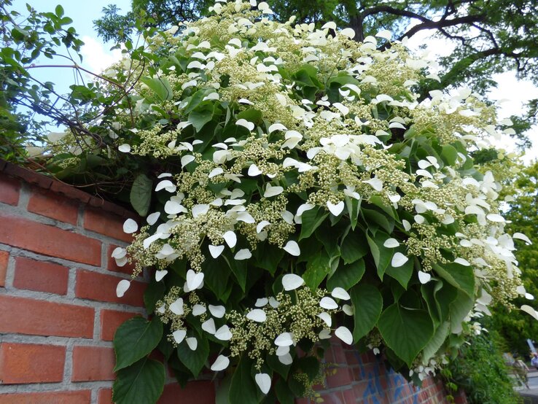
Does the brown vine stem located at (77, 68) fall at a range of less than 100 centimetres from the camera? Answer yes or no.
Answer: no
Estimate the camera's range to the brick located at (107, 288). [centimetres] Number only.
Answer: 142.0
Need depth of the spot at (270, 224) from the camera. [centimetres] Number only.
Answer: 134.0
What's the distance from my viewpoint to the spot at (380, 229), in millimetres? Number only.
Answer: 1386
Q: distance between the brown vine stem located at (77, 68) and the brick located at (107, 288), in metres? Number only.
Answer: 0.581
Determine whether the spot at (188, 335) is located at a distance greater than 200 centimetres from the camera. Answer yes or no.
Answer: no
